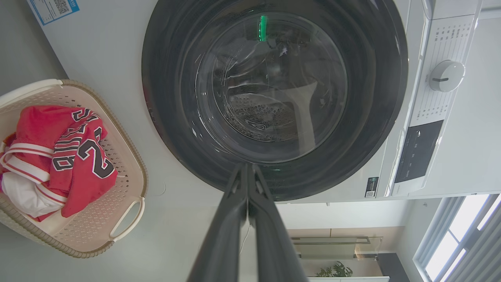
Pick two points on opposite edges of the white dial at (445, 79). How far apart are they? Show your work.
Physical size ≈ 4.6 cm
Edges: (443, 92), (450, 60)
Size in the image = √((450 - 443)² + (92 - 60)²) = 33 px
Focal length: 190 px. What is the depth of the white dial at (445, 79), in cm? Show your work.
Depth = focal length · physical size / size in the image = 190 · 4.6 / 33 = 26.5 cm
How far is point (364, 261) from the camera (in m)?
2.93
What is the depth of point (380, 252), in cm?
298.8
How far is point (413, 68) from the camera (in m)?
0.28
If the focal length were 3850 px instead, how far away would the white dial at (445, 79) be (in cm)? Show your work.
Depth = focal length · physical size / size in the image = 3850 · 4.6 / 33 = 536.7 cm
